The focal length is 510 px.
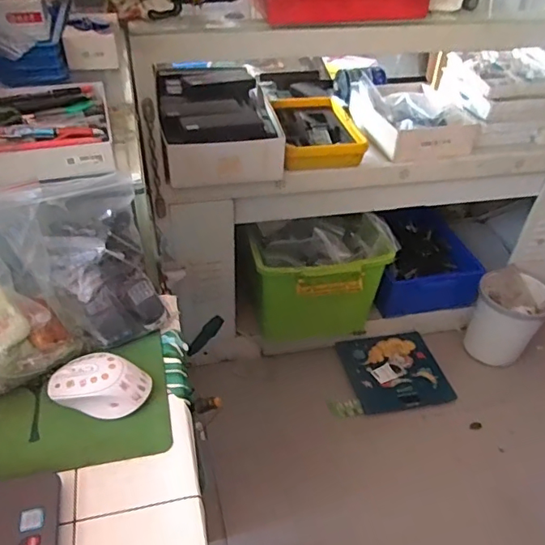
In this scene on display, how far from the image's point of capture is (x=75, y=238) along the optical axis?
0.516 meters

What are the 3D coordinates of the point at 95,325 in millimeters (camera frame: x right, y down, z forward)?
(-192, 59, 543)

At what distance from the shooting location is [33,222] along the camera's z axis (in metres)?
0.493

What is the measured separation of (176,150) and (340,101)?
56.5cm

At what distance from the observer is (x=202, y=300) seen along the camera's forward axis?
1.347m

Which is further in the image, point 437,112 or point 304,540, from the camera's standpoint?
point 437,112

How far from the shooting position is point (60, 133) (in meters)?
0.573

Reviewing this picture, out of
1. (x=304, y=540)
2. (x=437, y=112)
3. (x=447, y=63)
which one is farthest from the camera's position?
(x=447, y=63)

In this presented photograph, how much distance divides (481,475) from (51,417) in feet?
3.661

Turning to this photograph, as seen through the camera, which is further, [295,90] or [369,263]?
[295,90]

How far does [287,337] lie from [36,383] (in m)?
1.009

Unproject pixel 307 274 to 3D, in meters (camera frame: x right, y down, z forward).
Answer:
(0.083, 0.011, 1.261)

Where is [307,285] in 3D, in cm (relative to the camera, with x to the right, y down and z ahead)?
(8.5, 3.7, 127.3)

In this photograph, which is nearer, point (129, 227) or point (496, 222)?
point (129, 227)

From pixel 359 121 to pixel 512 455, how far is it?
946mm

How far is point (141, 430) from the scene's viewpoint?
18.67 inches

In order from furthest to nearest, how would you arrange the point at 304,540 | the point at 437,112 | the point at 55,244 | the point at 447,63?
the point at 447,63, the point at 437,112, the point at 304,540, the point at 55,244

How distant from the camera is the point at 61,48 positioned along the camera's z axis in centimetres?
79.6

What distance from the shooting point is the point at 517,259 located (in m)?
1.536

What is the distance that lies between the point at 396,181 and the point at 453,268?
0.439 metres

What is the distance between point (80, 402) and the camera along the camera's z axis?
1.588 ft

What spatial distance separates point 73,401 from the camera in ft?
1.593

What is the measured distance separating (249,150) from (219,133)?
0.248 feet
